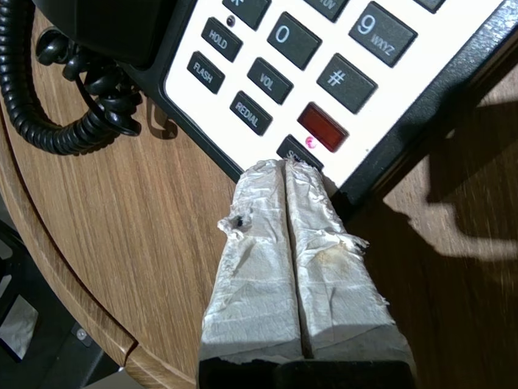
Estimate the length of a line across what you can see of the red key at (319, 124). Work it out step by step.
Physical size ~ 1.5 cm
Endpoints: (304, 110), (341, 144)
Size in the image = sqrt((341 - 304)**2 + (144 - 110)**2) = 50 px
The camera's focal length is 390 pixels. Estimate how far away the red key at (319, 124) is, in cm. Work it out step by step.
Distance from the camera = focal length * physical size / size in the image = 390 * 1.5 / 50 = 11.7 cm
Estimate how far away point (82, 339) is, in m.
0.424
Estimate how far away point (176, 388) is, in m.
0.206
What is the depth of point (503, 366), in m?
0.134
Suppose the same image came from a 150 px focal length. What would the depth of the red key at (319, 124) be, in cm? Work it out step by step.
Distance from the camera = focal length * physical size / size in the image = 150 * 1.5 / 50 = 4.5 cm
